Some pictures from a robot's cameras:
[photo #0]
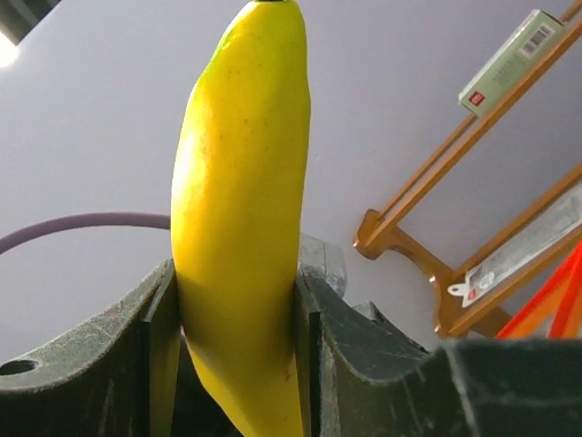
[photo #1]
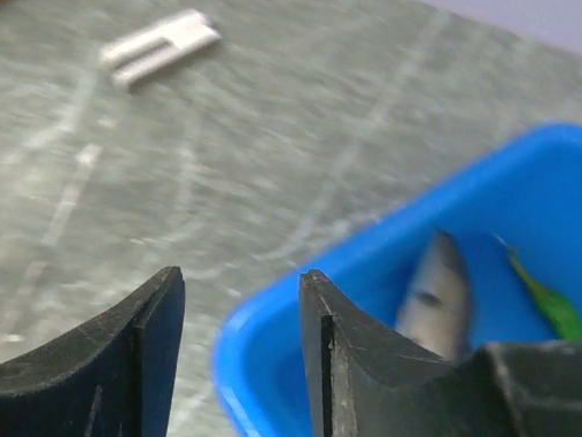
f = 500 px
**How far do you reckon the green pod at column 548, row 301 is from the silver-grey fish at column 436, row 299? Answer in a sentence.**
They're about 0.113 m apart.

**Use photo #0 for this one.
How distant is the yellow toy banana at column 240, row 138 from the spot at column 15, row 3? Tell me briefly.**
~3.502 m

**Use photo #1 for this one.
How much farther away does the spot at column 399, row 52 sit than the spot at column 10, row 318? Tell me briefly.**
Approximately 0.130 m.

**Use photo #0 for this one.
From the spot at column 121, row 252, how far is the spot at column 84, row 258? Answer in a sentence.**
I'd say 0.056 m.

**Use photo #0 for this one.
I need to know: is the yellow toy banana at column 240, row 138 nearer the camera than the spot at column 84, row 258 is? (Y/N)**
Y

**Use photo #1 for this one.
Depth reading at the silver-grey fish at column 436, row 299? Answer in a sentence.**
That's 0.385 m.

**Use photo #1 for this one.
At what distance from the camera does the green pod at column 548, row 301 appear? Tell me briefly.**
Looks like 0.426 m.

